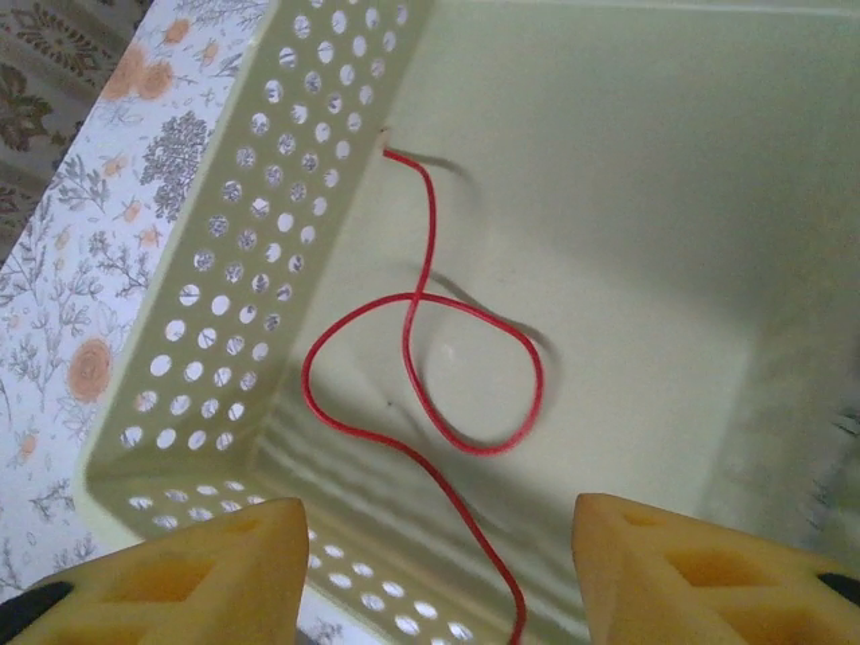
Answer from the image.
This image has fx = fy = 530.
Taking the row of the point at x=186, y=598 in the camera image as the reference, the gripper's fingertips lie above it.
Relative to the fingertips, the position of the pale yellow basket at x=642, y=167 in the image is higher.
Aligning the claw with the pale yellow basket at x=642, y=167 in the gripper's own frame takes 85 mm to the right and 39 mm up.
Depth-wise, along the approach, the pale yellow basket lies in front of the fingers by 150 mm.
